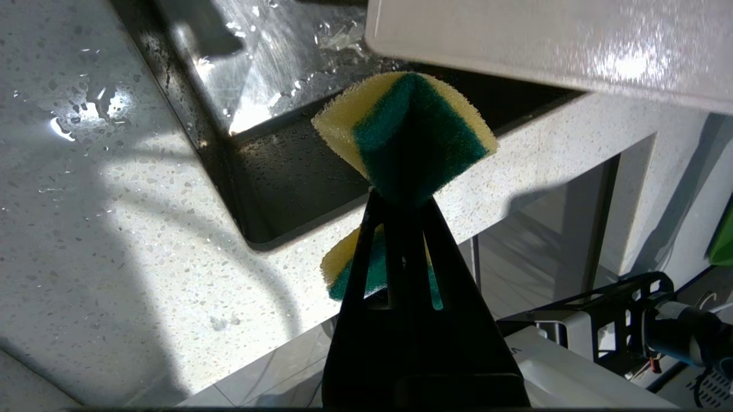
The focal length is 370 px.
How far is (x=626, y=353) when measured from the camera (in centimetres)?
59.2

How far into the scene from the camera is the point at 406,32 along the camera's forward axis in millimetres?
263

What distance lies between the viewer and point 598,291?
59.0cm

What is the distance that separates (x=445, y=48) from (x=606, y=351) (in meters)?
0.574

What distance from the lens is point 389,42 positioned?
0.268 m

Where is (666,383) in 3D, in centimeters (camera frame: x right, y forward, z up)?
(76.9, 95.3, -44.8)

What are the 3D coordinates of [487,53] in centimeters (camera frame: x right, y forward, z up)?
(8.5, 26.3, 11.2)

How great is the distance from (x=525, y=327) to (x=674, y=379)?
757 mm

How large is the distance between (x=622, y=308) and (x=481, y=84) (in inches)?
16.97

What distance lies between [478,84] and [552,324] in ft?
1.143

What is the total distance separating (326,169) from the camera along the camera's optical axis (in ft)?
1.193

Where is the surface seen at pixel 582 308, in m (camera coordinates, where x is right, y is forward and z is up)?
(0.318, 0.549, -0.146)

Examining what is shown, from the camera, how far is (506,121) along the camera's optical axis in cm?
36.4

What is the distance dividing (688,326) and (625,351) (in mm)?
99

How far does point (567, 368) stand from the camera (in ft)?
1.420

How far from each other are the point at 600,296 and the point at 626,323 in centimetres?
7.2

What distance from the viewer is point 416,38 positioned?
0.867 ft

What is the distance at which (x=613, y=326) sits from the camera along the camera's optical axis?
585 mm
